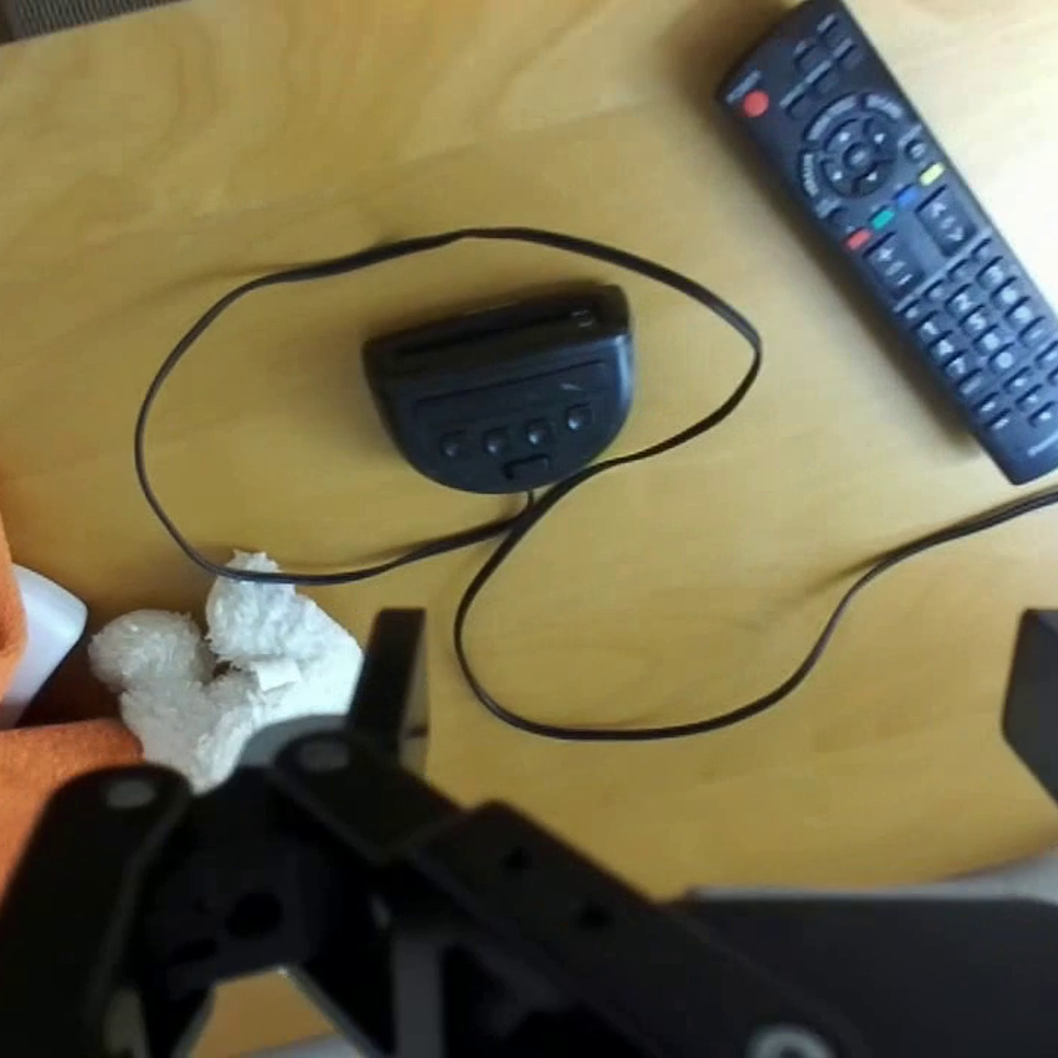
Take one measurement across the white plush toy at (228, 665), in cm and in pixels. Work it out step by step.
Physical size ≈ 8.4 cm
Edges: (126, 724), (322, 613)
Apparent size = √((322 - 126)² + (724 - 613)²) = 225 px
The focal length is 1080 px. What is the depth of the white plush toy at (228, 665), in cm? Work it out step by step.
Distance from the camera = focal length · physical size / apparent size = 1080 · 8.4 / 225 = 40.3 cm
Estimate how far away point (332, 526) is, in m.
0.436
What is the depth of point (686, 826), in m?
0.531
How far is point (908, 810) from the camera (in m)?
0.544
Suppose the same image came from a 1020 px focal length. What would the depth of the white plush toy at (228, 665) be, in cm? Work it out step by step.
Distance from the camera = focal length · physical size / apparent size = 1020 · 8.4 / 225 = 38.1 cm
